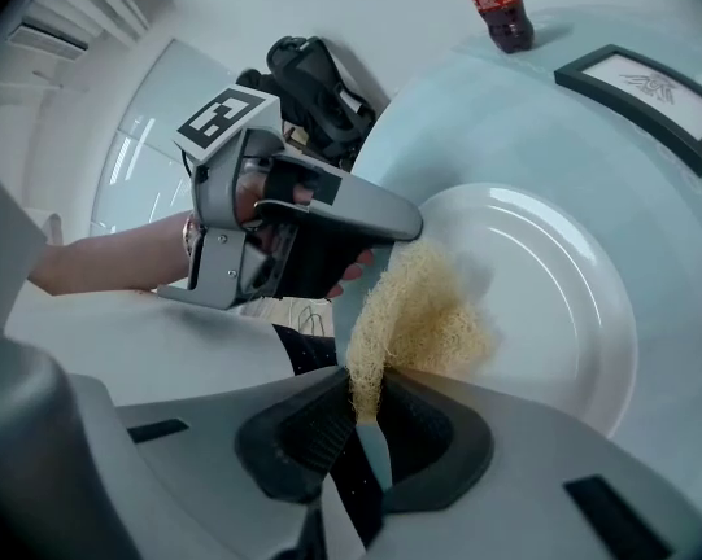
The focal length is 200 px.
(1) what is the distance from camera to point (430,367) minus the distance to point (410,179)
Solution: -6.3 centimeters.
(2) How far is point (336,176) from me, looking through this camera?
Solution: 10.7 centimeters.
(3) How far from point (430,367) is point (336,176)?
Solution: 13.0 centimeters.
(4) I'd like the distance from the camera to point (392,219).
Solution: 12.0 centimeters.
